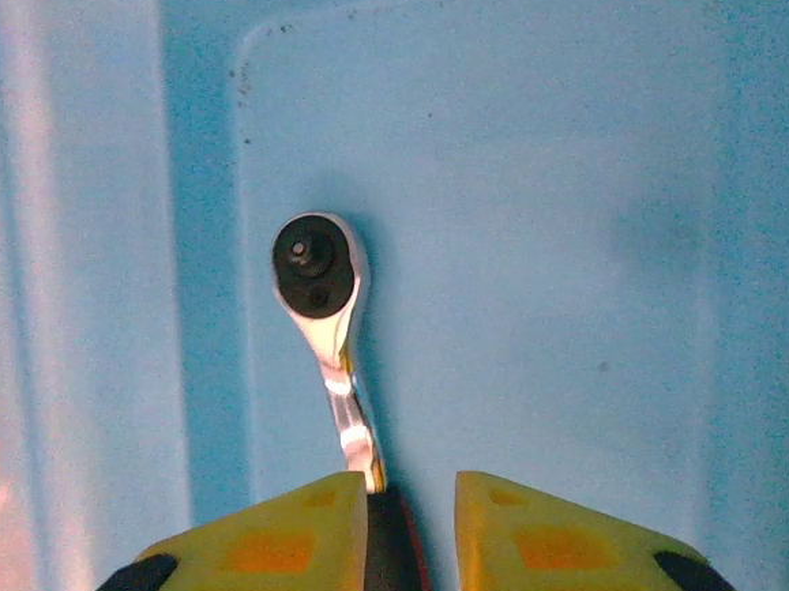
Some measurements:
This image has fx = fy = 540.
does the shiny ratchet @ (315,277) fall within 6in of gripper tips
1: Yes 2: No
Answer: 1: Yes
